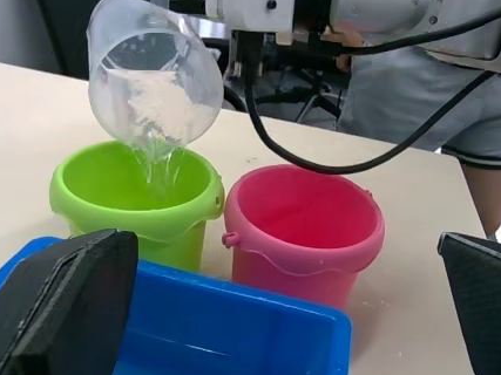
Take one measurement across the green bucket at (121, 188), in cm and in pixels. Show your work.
Actual span ≈ 10.9 cm
Opposite edges: (56, 167), (212, 219)
Apparent span = √((212 - 56)² + (219 - 167)²) = 164 px
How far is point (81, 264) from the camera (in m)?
0.073
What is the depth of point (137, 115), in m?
0.308
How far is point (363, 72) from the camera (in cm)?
86.3
